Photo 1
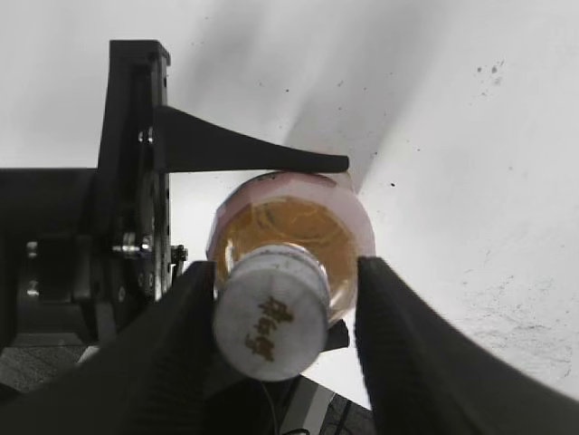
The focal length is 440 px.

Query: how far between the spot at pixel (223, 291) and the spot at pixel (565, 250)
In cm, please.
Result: Best guess: 28.9 centimetres.
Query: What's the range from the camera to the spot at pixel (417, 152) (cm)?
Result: The depth is 30.8 centimetres.
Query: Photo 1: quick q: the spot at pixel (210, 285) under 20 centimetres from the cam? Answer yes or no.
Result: Yes.
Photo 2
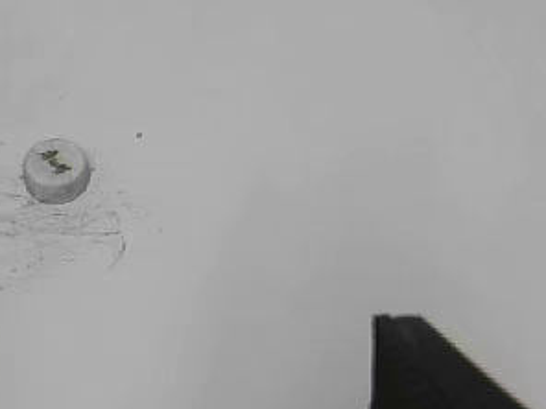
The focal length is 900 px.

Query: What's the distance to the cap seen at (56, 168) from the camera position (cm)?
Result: Close to 40.9 centimetres.
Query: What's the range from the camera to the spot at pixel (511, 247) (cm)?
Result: Somewhere near 42.7 centimetres.
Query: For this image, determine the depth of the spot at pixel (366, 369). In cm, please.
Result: That's 38.4 centimetres.
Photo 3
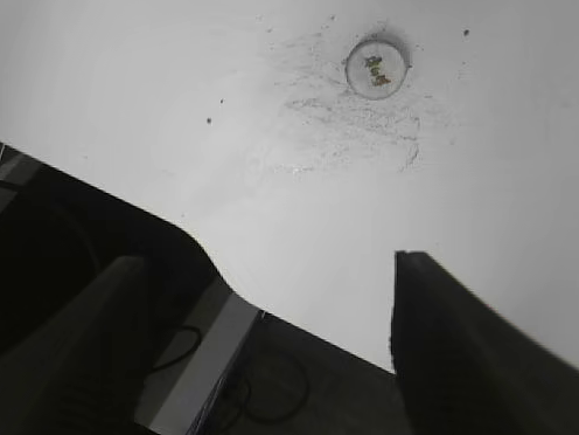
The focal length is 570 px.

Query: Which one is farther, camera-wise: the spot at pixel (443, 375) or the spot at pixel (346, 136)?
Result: The spot at pixel (346, 136).
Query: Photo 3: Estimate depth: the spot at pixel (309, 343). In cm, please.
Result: That's 115.0 centimetres.
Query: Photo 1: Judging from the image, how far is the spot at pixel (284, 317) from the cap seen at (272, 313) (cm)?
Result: Around 0.3 centimetres, point to point.
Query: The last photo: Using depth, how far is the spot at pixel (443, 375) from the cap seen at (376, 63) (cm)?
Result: 21.1 centimetres
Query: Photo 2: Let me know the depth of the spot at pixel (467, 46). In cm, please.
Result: Maybe 49.8 centimetres.
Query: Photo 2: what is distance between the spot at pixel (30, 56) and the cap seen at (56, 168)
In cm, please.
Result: Looks like 8.4 centimetres.
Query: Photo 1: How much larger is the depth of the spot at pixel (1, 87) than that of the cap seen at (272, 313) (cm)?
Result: Roughly 22.4 centimetres farther from the camera.
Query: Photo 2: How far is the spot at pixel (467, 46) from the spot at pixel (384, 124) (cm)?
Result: I get 7.5 centimetres.
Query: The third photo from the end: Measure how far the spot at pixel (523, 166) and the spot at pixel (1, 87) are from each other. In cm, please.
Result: 37.6 centimetres
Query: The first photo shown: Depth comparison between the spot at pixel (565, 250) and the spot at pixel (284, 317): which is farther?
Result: The spot at pixel (565, 250) sits farther back.
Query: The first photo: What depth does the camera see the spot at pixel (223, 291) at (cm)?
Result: It's about 10.6 centimetres away.
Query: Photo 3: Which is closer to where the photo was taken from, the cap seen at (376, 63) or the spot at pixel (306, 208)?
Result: Should be the cap seen at (376, 63).
